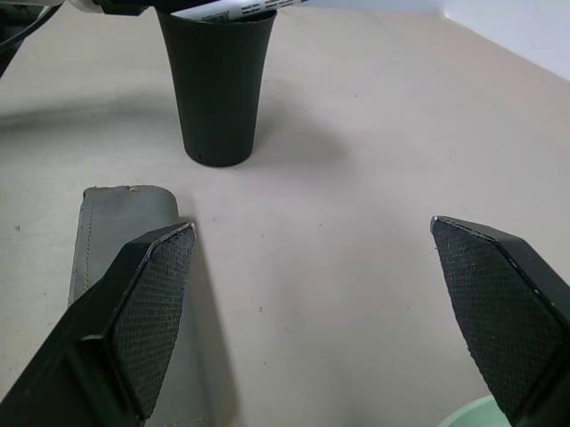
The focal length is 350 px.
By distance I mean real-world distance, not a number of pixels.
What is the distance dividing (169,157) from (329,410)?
0.24 m

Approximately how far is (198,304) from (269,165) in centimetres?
14.9

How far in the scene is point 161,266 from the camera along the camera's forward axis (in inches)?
3.10

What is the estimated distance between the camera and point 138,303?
0.07m

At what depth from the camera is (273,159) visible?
1.053ft

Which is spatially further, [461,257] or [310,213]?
[310,213]

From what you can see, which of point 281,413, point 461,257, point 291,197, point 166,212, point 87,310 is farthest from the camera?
point 291,197

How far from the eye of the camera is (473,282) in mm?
81

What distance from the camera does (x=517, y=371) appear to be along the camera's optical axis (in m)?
0.07

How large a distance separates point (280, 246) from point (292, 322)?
58 mm

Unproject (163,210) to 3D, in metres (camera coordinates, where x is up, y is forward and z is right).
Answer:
(0.002, 0.217, -0.072)

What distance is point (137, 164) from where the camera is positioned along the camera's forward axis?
298mm

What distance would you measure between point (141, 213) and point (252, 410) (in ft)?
0.41

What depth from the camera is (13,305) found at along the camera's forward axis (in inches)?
7.77

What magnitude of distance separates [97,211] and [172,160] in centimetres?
11.2

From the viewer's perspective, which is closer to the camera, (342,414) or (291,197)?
(342,414)

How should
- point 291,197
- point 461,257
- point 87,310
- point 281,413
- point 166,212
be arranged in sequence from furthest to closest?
point 291,197 → point 166,212 → point 281,413 → point 461,257 → point 87,310

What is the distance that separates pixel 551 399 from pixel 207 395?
14.1 centimetres

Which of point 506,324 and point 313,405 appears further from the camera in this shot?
point 313,405

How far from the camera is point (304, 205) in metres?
0.28

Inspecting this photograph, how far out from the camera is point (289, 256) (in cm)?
24.0

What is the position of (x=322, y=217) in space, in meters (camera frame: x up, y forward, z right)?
(-0.003, 0.271, 0.033)

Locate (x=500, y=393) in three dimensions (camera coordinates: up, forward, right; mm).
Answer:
(-37, 71, 45)
